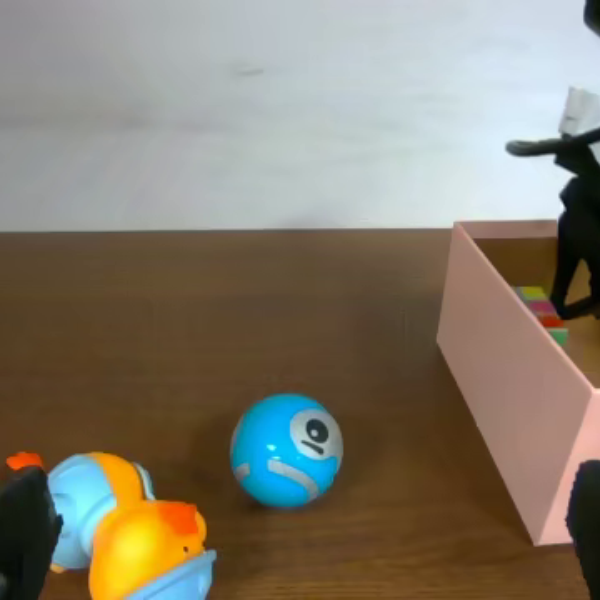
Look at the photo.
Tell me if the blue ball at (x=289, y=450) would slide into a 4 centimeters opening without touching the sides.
No
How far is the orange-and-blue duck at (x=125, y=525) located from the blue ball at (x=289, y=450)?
7.8 centimeters
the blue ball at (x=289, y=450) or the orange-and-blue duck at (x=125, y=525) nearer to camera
The orange-and-blue duck
